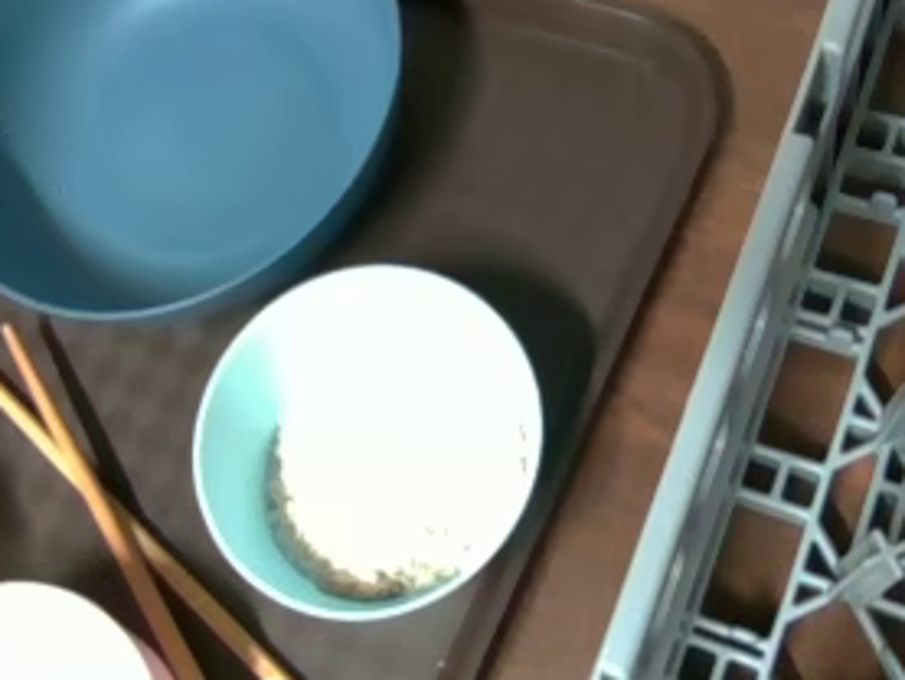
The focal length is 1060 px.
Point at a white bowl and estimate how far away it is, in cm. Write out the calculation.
Pixel: (380, 367)
Endpoints: (367, 266), (367, 619)
Span in the image = 619 − 266 = 353 px
True span ≈ 12.0 cm
Depth = focal length × true span / span in the image = 1060 × 12.0 / 353 = 36.0 cm
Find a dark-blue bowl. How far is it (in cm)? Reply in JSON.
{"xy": [168, 73], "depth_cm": 47.4}
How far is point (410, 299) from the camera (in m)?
0.37
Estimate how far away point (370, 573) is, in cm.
36.6
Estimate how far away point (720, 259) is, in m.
0.40
